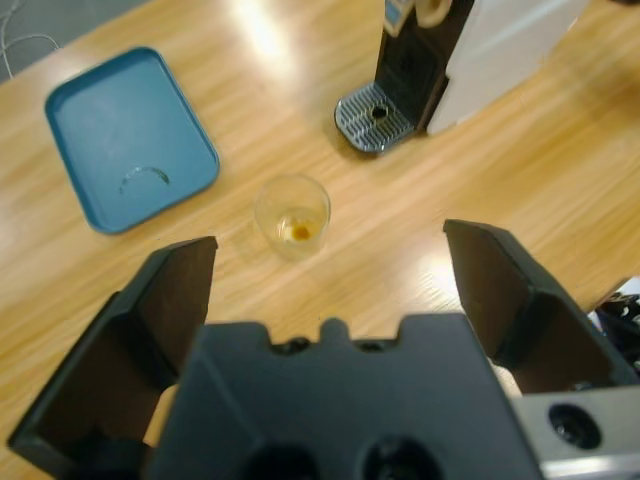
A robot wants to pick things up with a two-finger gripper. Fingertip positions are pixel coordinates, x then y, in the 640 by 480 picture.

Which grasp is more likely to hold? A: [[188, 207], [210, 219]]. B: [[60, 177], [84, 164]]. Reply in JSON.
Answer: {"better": "B", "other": "misses"}

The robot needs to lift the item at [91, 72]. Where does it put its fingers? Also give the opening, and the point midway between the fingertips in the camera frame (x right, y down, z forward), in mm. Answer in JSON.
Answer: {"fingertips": [[178, 111], [197, 101]], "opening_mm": 28, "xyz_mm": [-182, -200, 387]}

